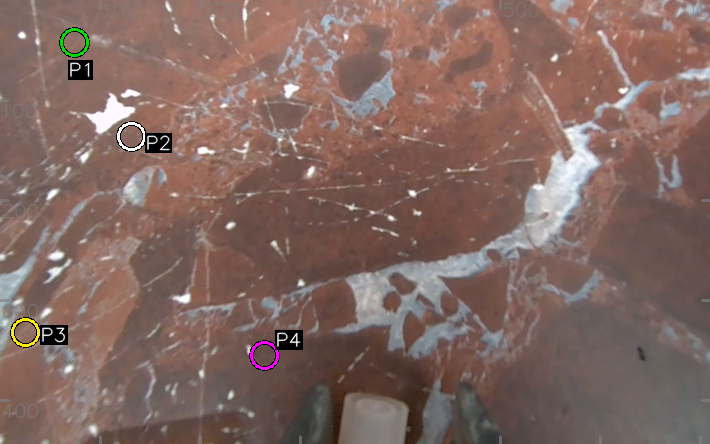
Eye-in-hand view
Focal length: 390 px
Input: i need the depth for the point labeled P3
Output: 11.0 centimeters
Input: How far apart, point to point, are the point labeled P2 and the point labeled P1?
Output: 3.5 centimeters
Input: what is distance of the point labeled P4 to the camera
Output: 10.7 centimeters
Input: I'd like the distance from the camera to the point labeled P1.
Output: 12.1 centimeters
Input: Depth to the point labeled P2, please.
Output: 11.6 centimeters
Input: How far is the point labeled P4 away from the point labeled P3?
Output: 6.1 centimeters
